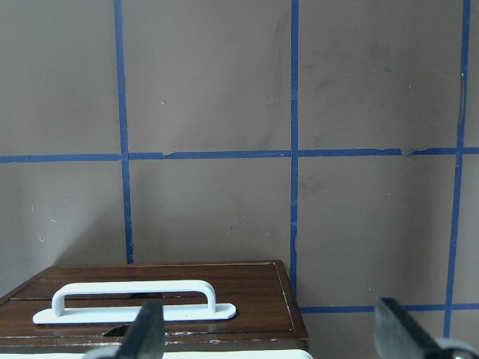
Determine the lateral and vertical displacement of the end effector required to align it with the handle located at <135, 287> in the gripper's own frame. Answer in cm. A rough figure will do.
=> 12 cm left, 7 cm down
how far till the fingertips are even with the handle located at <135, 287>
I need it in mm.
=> ~191 mm
